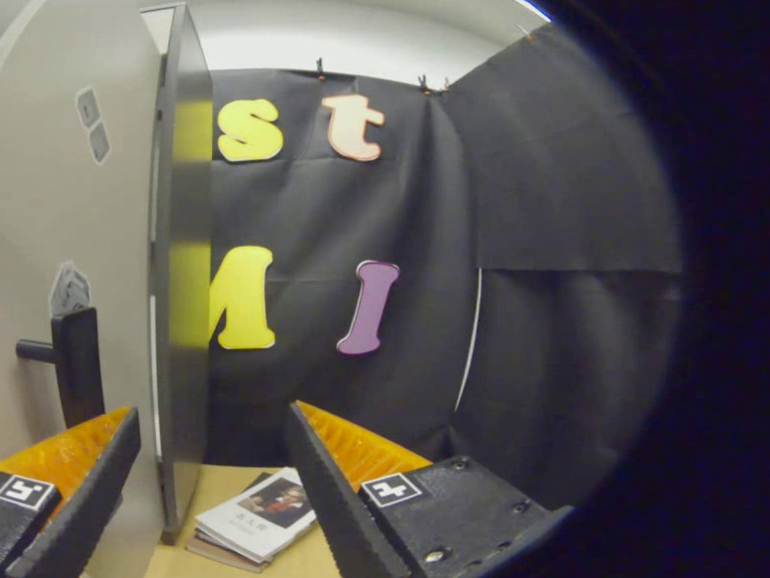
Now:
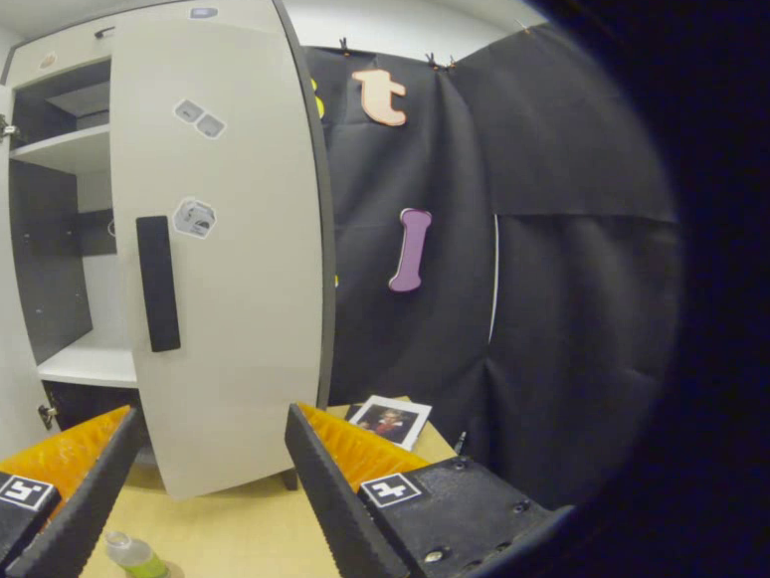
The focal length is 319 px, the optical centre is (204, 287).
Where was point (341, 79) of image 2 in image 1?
[309, 106]
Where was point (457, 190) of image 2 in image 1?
[435, 239]
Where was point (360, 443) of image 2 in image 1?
on the gripper
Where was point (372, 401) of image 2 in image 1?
[281, 473]
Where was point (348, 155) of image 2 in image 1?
[305, 196]
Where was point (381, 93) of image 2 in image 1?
[353, 121]
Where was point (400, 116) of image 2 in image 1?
[373, 150]
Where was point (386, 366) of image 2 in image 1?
hidden
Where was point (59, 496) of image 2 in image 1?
on the gripper
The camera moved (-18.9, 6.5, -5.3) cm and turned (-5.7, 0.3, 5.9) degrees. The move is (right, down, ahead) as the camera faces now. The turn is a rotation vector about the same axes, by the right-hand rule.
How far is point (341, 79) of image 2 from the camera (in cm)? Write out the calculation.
Same point in image 1: (309, 106)
Lens distortion: too large to triangulate
Estimated depth ≈ 67.9 cm
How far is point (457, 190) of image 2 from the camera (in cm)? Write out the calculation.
Same point in image 1: (435, 239)
Lens distortion: too large to triangulate
Estimated depth ≈ 69.3 cm
